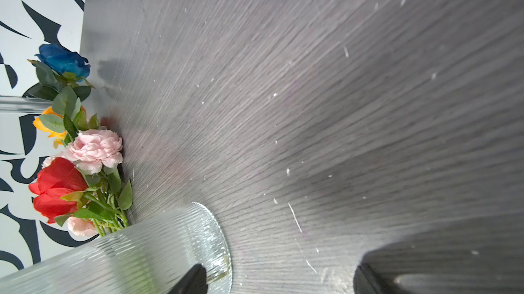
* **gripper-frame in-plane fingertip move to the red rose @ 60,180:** left 298 millimeters, down 64 millimeters
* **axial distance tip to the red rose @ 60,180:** 174 millimeters
